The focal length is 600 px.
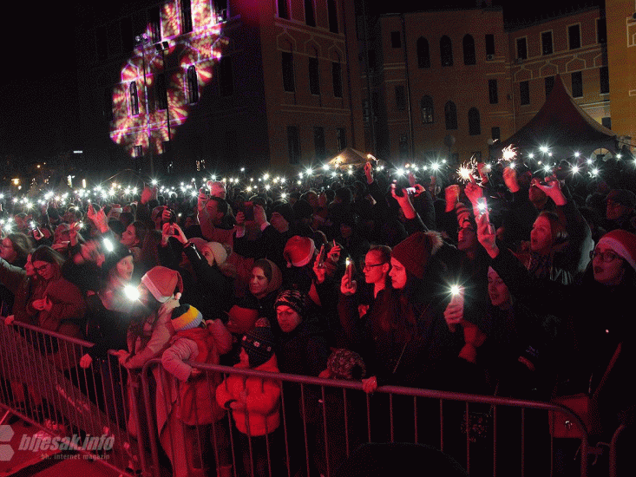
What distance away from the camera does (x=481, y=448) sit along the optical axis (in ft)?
11.6

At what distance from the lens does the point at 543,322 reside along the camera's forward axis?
3.84 meters

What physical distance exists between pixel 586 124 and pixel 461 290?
17156 mm

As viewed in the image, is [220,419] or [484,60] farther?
[484,60]

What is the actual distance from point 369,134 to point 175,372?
45.7 meters

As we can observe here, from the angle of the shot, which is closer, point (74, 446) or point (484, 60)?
point (74, 446)

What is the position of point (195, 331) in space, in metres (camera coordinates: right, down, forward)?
(-0.90, 0.69, 4.39)

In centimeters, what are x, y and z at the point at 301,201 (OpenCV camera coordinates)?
(-25, -55, 898)

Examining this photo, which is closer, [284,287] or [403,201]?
[284,287]

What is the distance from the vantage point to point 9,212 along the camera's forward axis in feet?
49.2

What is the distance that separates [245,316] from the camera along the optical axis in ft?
15.4

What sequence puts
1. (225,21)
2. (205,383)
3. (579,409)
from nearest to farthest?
1. (579,409)
2. (205,383)
3. (225,21)

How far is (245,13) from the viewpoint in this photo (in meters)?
32.6

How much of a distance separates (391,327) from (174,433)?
178 cm

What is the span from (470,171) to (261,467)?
15.9 feet

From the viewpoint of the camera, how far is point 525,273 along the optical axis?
160 inches

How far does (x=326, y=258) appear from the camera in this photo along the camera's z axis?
5212mm

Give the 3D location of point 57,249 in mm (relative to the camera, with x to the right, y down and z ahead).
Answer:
(-3083, 128, 7060)

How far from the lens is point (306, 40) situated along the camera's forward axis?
116 ft

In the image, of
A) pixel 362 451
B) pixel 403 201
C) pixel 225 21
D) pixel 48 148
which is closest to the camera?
pixel 362 451

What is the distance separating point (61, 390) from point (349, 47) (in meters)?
36.1

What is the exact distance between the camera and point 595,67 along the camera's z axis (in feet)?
148

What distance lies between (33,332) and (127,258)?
4.67ft
